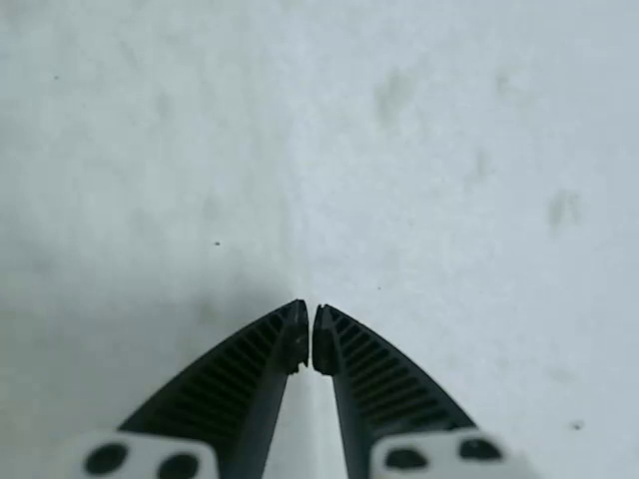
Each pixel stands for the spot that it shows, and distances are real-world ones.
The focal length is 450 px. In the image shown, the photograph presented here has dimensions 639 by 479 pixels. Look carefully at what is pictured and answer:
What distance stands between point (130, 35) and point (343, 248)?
0.292 feet

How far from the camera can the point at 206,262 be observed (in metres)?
0.133

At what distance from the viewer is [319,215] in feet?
0.470

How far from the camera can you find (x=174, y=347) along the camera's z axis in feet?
0.422

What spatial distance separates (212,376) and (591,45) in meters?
0.186

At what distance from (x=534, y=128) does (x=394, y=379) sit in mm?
119

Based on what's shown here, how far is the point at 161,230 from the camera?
5.10 inches

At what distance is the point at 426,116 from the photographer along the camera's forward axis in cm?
15.6

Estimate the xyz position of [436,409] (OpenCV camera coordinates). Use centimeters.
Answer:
(2.1, 3.4, 8.9)

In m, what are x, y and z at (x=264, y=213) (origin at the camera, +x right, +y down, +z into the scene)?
(-0.020, -0.008, 0.138)

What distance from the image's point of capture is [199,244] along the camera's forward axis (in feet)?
0.434

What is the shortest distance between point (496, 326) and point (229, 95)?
0.118 meters

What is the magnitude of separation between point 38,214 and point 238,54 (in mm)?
73

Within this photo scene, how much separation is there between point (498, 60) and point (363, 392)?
133mm

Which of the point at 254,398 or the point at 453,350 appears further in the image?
the point at 453,350

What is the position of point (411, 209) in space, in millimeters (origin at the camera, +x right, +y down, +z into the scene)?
(28, -10, 152)

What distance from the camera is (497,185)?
0.163 metres

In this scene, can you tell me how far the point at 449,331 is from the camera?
15.3 centimetres

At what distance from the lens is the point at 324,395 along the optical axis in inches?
5.49

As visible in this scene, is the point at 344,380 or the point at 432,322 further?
the point at 432,322

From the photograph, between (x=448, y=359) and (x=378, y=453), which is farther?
(x=448, y=359)
